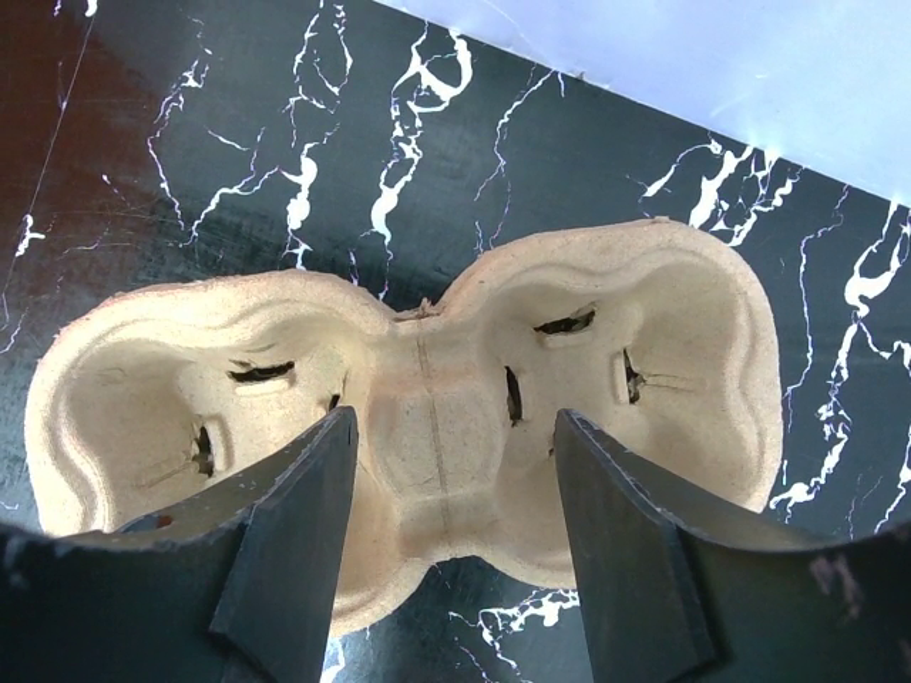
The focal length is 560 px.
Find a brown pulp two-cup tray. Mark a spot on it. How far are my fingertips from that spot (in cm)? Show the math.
Where the fingertips would meet: at (454, 420), depth ≈ 14.9 cm
Brown pulp two-cup tray: at (636, 326), depth ≈ 19.4 cm
Ahead = object depth - fingertip depth = 19.4 - 14.9 = 4.5 cm
Right of the fingertips ≈ 6.3 cm
Down from the fingertips ≈ -2.7 cm
Distance = sqrt(ahead^2 + right^2 + down^2) = sqrt(4.5^2 + 6.3^2 + (-2.7)^2) = 8.2 cm
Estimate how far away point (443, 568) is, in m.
0.24
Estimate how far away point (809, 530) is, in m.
0.26
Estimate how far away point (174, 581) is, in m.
0.06
